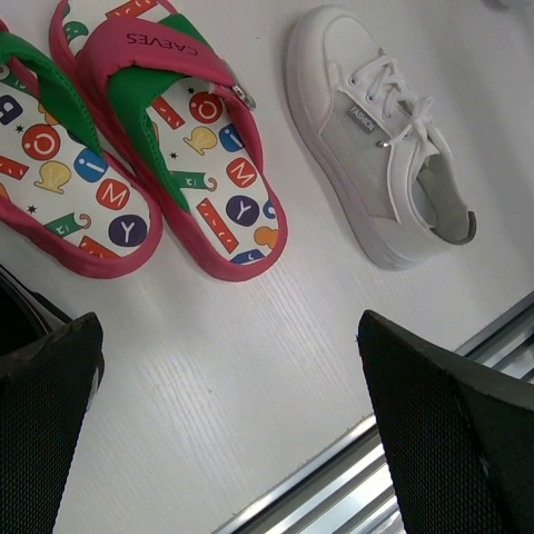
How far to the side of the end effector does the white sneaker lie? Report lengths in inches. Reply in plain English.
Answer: Looks like 4.2 inches right.
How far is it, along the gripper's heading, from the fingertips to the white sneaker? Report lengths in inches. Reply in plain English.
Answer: Looks like 9.2 inches.
